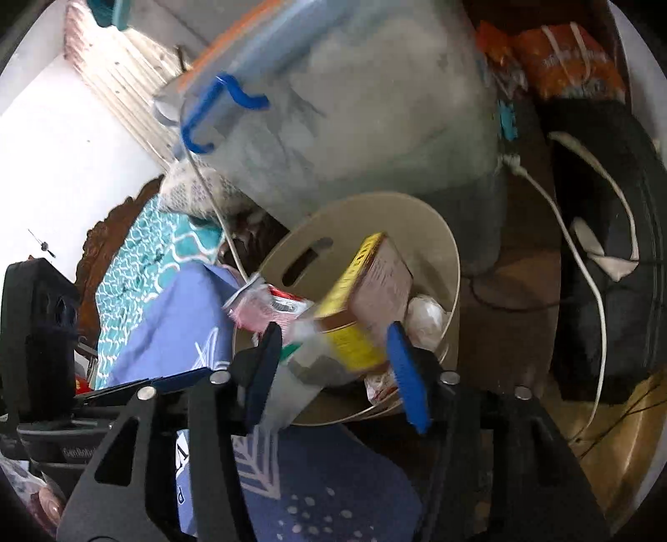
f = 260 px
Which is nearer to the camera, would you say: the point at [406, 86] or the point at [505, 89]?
point at [406, 86]
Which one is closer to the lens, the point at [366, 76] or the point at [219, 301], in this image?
point at [366, 76]
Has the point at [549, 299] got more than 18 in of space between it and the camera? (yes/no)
no
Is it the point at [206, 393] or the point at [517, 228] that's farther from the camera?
point at [517, 228]
